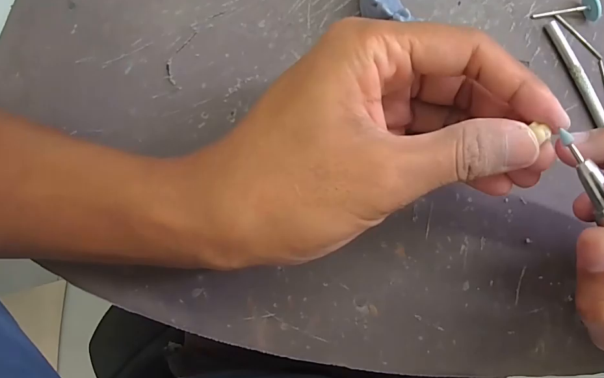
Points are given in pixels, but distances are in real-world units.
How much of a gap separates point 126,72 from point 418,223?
0.163 meters

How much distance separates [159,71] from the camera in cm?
18.3

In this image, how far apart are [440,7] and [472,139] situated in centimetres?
10.4

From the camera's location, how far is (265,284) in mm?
183

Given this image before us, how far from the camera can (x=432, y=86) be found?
145 millimetres

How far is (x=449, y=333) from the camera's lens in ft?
0.594

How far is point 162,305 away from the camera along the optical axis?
18.2 cm

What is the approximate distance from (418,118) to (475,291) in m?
0.092

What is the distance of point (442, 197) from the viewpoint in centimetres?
18.2

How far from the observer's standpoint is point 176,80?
0.184 metres

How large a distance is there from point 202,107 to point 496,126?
130mm

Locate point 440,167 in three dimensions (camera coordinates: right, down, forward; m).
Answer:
(0.043, -0.006, 0.119)

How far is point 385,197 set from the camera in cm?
11.7

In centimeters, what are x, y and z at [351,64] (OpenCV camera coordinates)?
(1.5, -3.9, 12.1)

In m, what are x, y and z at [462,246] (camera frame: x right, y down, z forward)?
(0.076, 0.030, 0.182)

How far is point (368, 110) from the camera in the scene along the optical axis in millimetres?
128
